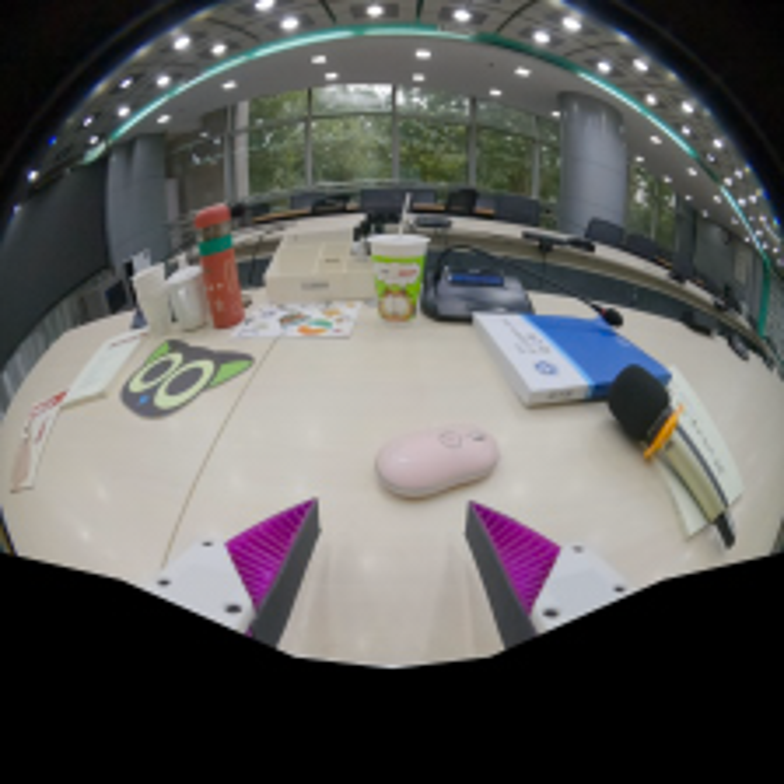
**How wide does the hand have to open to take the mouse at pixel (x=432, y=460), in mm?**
Maybe 48 mm.

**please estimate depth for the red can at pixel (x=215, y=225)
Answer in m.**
Approximately 0.376 m.

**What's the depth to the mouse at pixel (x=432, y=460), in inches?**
Maybe 9.0 in.

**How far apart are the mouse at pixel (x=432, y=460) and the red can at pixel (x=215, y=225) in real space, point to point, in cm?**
~47.2 cm

